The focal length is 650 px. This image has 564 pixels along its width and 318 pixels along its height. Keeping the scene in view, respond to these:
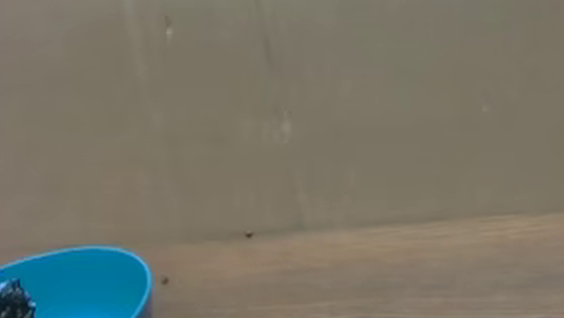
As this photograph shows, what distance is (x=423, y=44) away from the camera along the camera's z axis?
57.3cm

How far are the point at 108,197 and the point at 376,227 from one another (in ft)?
0.952

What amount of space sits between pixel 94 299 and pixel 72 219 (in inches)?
11.15

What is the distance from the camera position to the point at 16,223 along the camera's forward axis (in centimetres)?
76.8

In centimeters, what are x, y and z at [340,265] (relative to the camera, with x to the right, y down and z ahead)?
(5.5, 9.5, 59.8)

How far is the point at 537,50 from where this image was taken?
1.797 feet

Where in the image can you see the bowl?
(96, 311)

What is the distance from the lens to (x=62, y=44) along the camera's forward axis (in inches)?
26.45

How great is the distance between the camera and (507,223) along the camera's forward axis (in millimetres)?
600

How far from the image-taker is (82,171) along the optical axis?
720 mm

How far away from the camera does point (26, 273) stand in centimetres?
48.2

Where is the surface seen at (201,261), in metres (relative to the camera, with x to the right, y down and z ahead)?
(-0.077, 0.099, 0.665)

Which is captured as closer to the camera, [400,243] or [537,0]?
[537,0]

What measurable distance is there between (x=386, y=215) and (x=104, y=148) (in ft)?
0.993

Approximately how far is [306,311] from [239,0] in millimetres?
285

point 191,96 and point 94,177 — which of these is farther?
point 94,177

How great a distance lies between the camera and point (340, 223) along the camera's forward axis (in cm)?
66.2

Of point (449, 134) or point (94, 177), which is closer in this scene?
point (449, 134)
